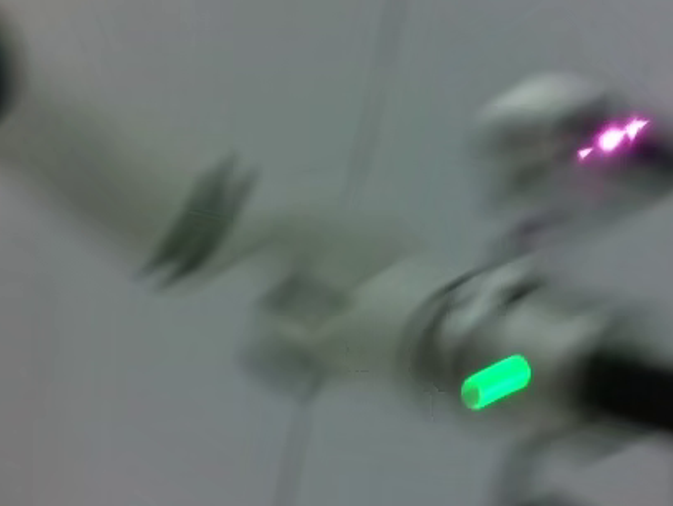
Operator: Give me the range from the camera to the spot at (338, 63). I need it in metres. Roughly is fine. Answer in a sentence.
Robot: Relative to the camera, the spot at (338, 63) sits at a depth of 0.78 metres.
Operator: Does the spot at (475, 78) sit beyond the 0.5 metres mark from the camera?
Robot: yep
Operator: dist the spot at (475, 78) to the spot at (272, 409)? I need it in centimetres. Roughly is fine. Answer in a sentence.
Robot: From the spot at (475, 78) to the spot at (272, 409) it is 31 centimetres.
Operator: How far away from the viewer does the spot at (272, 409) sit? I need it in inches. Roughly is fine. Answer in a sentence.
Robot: From where the picture was taken, the spot at (272, 409) is about 31 inches away.
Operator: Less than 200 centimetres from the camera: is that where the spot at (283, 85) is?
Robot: yep
